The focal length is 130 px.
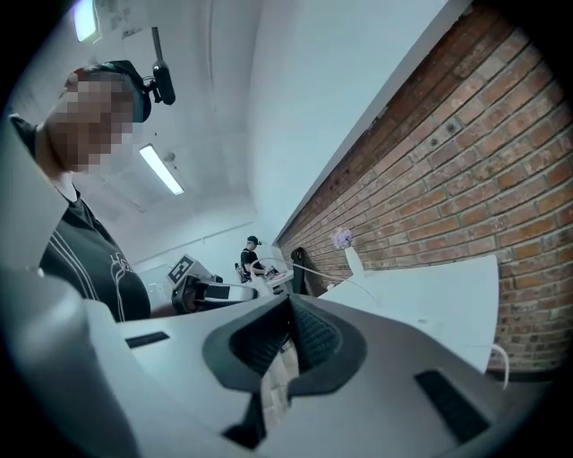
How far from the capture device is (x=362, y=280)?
72.6 centimetres

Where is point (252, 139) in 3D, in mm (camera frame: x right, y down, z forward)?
(-525, -1356, 1815)

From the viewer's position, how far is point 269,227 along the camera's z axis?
8.594ft

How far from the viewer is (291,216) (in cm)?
146.1

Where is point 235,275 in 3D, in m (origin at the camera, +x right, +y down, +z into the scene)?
(-1.135, 1.031, 2.789)

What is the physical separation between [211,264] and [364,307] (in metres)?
3.07

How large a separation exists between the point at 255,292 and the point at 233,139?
8.607ft

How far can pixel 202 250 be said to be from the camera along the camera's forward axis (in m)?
2.76

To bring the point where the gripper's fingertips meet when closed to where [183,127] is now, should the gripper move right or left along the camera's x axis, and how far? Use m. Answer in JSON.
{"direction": "left", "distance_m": 1.494}

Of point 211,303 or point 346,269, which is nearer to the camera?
point 211,303

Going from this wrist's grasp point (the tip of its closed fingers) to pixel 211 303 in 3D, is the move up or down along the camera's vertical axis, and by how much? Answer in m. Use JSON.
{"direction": "down", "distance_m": 0.061}

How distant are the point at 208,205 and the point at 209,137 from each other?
1.74 meters

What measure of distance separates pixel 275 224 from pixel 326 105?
1752 millimetres

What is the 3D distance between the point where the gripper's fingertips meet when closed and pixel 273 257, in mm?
3057

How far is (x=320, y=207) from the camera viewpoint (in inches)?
44.22

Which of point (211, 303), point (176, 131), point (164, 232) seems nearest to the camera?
point (211, 303)

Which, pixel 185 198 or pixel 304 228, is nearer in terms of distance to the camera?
pixel 304 228

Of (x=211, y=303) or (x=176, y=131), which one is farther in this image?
(x=176, y=131)

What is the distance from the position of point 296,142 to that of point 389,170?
642 millimetres

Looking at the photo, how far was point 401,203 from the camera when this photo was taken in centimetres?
50.6

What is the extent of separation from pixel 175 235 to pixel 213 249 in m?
1.03

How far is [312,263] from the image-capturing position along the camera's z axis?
1.65 meters

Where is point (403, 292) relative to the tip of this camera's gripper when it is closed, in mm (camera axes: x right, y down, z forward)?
(460, 196, 295)

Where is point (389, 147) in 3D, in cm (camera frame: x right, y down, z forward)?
(45.6, -36.3, 46.0)

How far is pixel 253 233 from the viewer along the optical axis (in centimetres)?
314.9

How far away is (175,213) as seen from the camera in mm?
2805

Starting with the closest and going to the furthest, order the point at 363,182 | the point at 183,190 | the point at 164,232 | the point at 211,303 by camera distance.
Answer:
1. the point at 211,303
2. the point at 363,182
3. the point at 183,190
4. the point at 164,232
